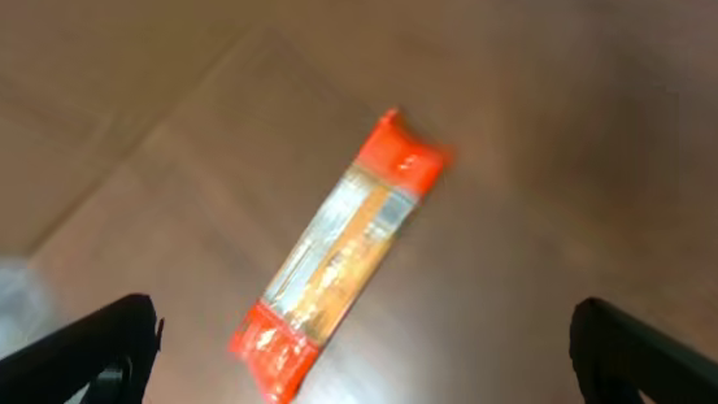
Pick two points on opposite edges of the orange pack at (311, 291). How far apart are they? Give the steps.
Real span ≈ 30.3 cm
Edges: (255, 378), (412, 138)
Span in the image = sqrt((412 - 255)^2 + (378 - 138)^2) = 287 px
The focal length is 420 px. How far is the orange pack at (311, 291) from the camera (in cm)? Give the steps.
Distance = focal length * real span / span in the image = 420 * 30.3 / 287 = 44.3 cm
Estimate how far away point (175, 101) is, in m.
0.57
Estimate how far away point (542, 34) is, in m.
0.50
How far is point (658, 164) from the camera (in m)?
0.44
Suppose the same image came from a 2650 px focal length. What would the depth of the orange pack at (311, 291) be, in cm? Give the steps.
Distance = focal length * real span / span in the image = 2650 * 30.3 / 287 = 279.8 cm
